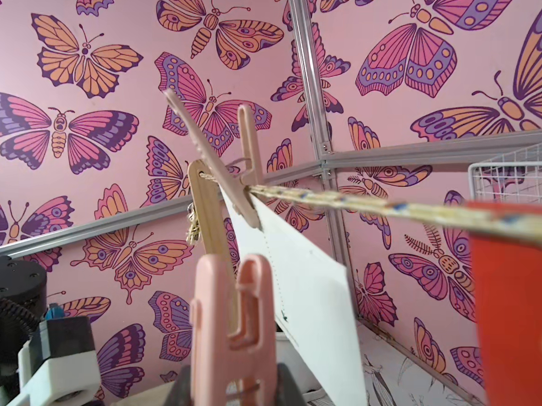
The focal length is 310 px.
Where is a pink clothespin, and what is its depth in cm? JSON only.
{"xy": [232, 358], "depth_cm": 7.8}
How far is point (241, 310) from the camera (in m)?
0.084
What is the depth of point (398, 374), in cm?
60.6
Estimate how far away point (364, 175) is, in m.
0.685
